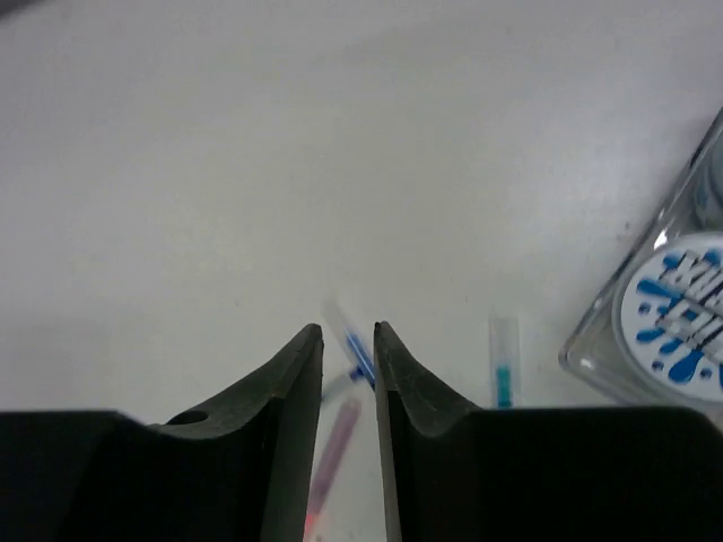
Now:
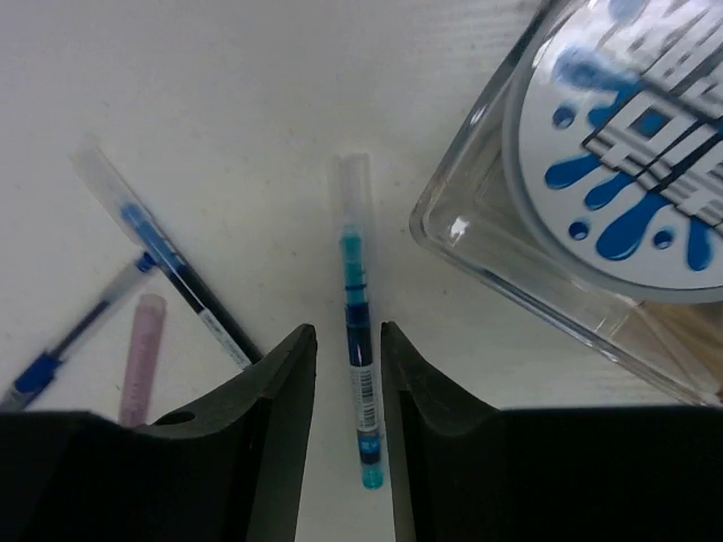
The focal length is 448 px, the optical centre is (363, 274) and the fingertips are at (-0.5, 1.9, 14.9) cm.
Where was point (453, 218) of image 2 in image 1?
[580, 357]
